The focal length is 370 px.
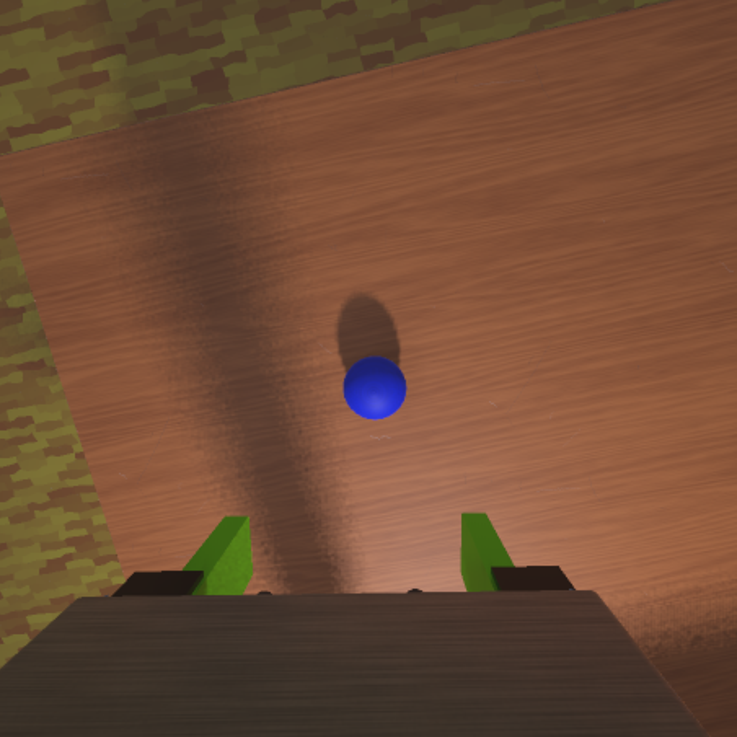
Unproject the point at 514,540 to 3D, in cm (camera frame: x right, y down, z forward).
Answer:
(15.1, 17.8, 37.3)

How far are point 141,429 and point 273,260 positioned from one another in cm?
21.4

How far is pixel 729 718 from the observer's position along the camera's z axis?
381 mm

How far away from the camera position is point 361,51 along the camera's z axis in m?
1.063

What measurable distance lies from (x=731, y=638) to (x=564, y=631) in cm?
52.4

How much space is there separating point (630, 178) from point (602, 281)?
91 mm

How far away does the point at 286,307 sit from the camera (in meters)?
0.360

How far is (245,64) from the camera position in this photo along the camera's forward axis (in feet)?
3.554

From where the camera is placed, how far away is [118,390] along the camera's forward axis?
37.7cm

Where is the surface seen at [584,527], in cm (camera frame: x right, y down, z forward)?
(22.1, 16.3, 36.7)

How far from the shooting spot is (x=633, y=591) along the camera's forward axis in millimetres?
372

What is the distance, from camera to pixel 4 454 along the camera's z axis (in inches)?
49.04

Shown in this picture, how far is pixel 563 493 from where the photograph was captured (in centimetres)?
36.5

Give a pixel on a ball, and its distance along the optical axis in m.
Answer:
(374,387), 0.307 m

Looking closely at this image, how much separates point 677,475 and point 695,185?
272mm
